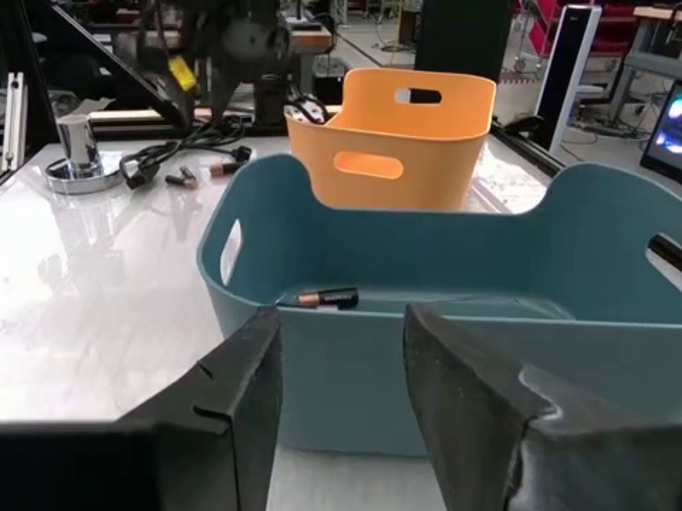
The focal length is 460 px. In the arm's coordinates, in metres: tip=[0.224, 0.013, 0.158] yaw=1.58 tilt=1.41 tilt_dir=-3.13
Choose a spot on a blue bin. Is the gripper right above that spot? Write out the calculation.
Blue bin: pixel (537, 352)
Spot straight below the gripper: below the image
Gap right in the image ≈ 0.084 m
Gap up in the image ≈ 0.056 m
Image right, in the arm's axes = (cos(yaw), sin(yaw)) = (cos(1.58), sin(1.58)) = (-0.009, 1.000)
Image up, in the arm's axes = (-sin(yaw), cos(yaw)) = (-1.000, -0.009)
Move = gap right · image right + gap up · image up = 0.084 · (-0.009, 1.000) + 0.056 · (-1.000, -0.009) = (-0.057, 0.083) m
New position = tip + move = (0.224, 0.013) + (-0.057, 0.083) = (0.167, 0.096) m
Length of the move = √((-0.057)² + 0.083²) = 0.101 m
Lined up (within 0.02 m)? 0.101 ≥ 0.02, so no
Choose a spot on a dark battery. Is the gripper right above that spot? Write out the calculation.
Dark battery: pixel (320, 298)
Spot straight below the gripper: below the image
Gap right in the image ≈ 0.001 m
Gap up in the image ≈ 0.214 m
Image right, in the arm's axes = (cos(yaw), sin(yaw)) = (cos(1.58), sin(1.58)) = (-0.009, 1.000)
Image up, in the arm's axes = (-sin(yaw), cos(yaw)) = (-1.000, -0.009)
Move = gap right · image right + gap up · image up = 0.001 · (-0.009, 1.000) + 0.214 · (-1.000, -0.009) = (-0.214, -0.001) m
New position = tip + move = (0.224, 0.013) + (-0.214, -0.001) = (0.010, 0.012) m
Length of the move = √((-0.214)² + (-0.001)²) = 0.214 m
Lined up (within 0.02 m)? 0.214 ≥ 0.02, so no
